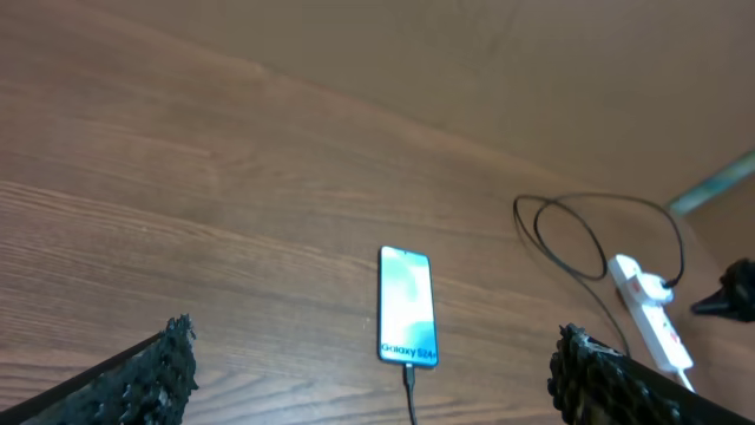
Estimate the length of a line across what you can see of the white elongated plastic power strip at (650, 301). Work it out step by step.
Real span ≈ 20.4 cm
Endpoints: (627, 256), (685, 369)
Apparent span = √((685 - 627)² + (369 - 256)²) = 127 px
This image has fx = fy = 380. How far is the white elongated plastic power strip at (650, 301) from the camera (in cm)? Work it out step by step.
Depth = focal length · real span / apparent span = 380 · 20.4 / 127 = 61.0 cm
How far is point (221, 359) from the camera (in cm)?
37.2
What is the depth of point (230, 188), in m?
0.502
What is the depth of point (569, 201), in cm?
82.2
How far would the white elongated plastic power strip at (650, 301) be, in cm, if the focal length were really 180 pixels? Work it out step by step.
Depth = focal length · real span / apparent span = 180 · 20.4 / 127 = 28.9 cm
